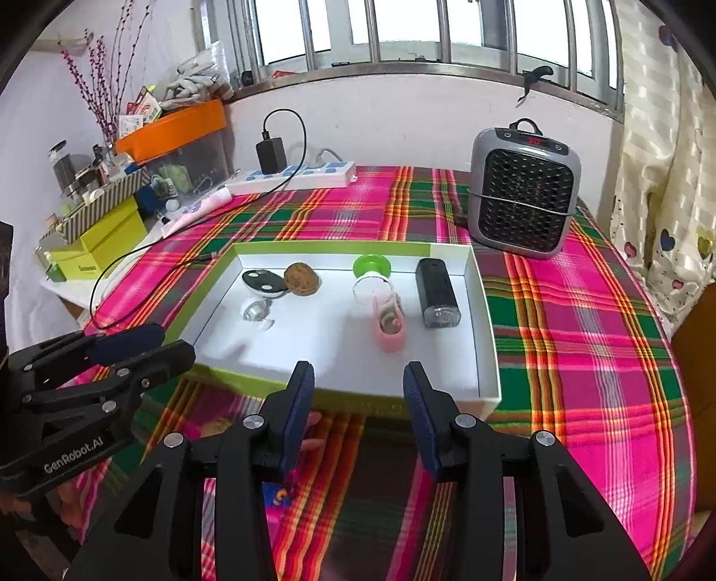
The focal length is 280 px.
What's the range from the camera to the point at (x=332, y=469)? Answer in metres. A rough figure will do.
0.14
For this image, determine the depth of the point at (x=392, y=256). Answer in metres. A rough figure will do.
0.25
What's the z-distance of the point at (x=443, y=235) from the camera? Answer in metres. A rough figure will do.
0.30
The point at (x=498, y=380) — depth? Answer in metres. A rough figure will do.
0.13
Could you figure out which of the point at (x=566, y=192) and the point at (x=435, y=474) is farther away?
point at (x=566, y=192)
How much distance separates the camera from the point at (x=200, y=408)? Answer in metres. A rough figure will do.
0.18
